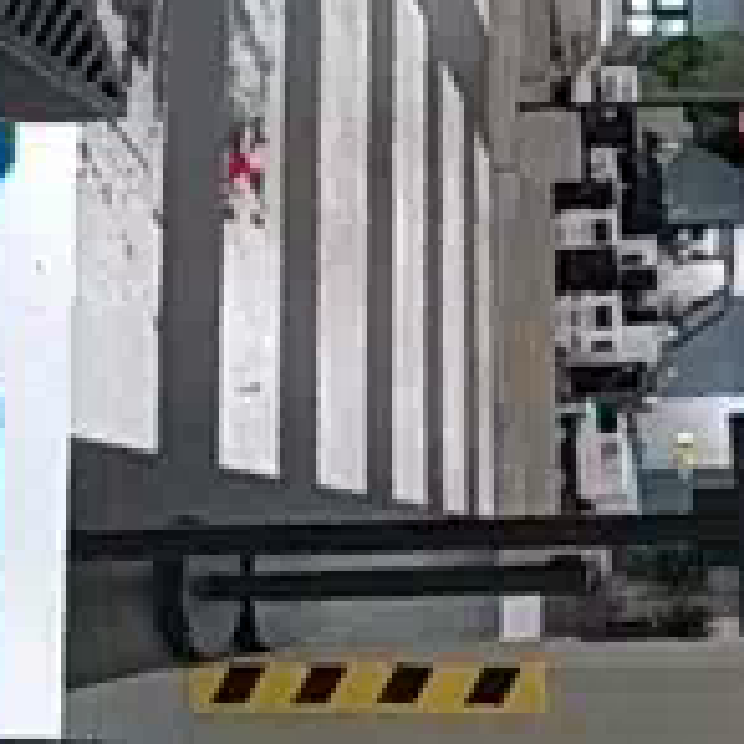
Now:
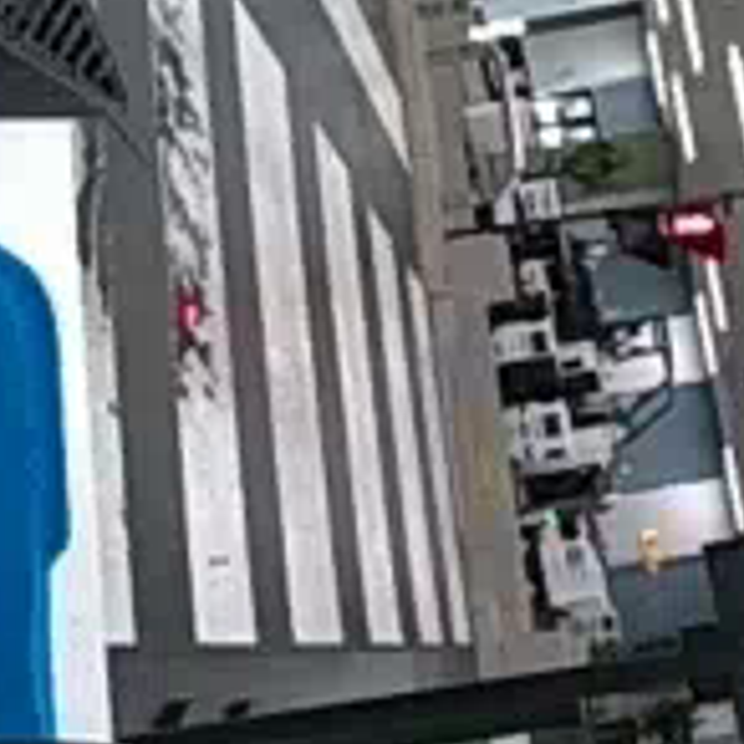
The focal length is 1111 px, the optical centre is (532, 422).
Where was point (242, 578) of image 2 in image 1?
[271, 409]
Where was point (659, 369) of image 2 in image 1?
[719, 277]
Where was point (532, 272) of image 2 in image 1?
[602, 159]
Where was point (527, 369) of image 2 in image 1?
[585, 257]
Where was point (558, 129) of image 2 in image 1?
[648, 19]
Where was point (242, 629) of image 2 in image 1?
[266, 459]
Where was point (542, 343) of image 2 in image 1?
[604, 233]
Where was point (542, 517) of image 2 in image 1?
[582, 408]
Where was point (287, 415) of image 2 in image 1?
[335, 258]
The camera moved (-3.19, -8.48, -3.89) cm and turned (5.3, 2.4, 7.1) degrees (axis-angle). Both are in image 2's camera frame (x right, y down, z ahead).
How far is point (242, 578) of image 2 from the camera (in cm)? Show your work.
Same point in image 1: (271, 409)
Lens distortion: small
Without the rotation = (271, 409) rotated by (-5.3, -2.4, -7.1) degrees = (227, 548)
Parallax in y = 548 - 578 = -30 px
Pixels from centre = 548 - 422 = 126 px
Depth = (focal length * move down - pixels from centre * move ahead) / parallax = (1111 * (-8.48) - 126 * (-3.89)) / (-30) = (-9421.28 - (-490.14)) / (-30) = -8931.14 / (-30) = 297.7 cm
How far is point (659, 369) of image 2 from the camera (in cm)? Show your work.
Same point in image 1: (719, 277)
Lens distortion: small
Without the rotation = (719, 277) rotated by (-5.3, -2.4, -7.1) degrees = (657, 362)
Parallax in y = 362 - 369 = -7 px, too small to triangulate
Depth by eye ≈ 968.6 cm
